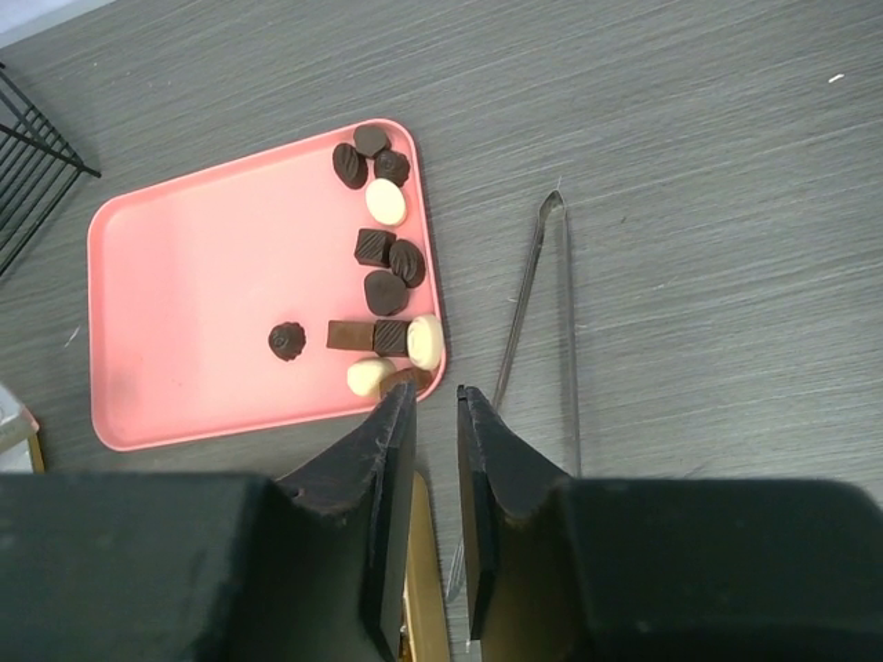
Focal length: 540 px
In the picture, is moving to the pink tray @ (x=213, y=255) from the centre a move away from or towards the right edge?
A. away from
B. towards
A. away from
After a vertical flip of this frame, where would the rack @ (x=42, y=166) appear: left or right?
A. right
B. left
B. left
